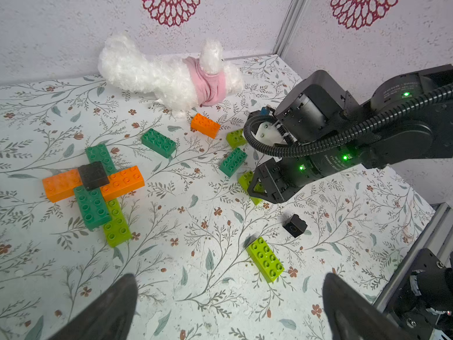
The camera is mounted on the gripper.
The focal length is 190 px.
**Question:** If the photo were rotated 180 degrees, which side of the black square would the half-built pinwheel be on, right or left?
**Answer:** right

**Question:** Annotating this image, I draw a line starting at the plush toy and ending at the gripper. Does it head left or right?
**Answer:** right

**Question:** If the gripper pulled the plush toy sideways toward itself, which way would the plush toy slide, left or right, from the camera's view?
**Answer:** right

**Question:** Were the photo printed and hung upside down on a wall, which of the loose lime brick located at [264, 259] or the plush toy would be seen nearer the ceiling?
**Answer:** the loose lime brick

**Question:** Should the camera pan right to bring the half-built pinwheel to the centre of the shot?
**Answer:** no

**Question:** From the camera's view, which side of the gripper, right or left, is the same side the black square is on?
**Answer:** right

